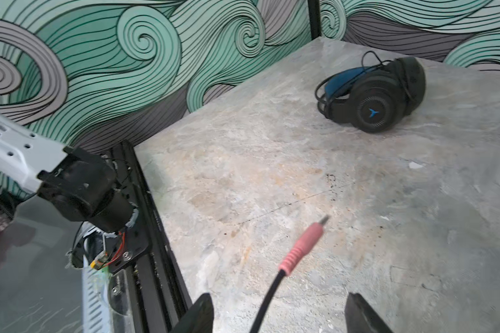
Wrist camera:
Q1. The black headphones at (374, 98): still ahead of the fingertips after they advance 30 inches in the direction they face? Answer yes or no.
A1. no

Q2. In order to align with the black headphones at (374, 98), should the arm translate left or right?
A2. right

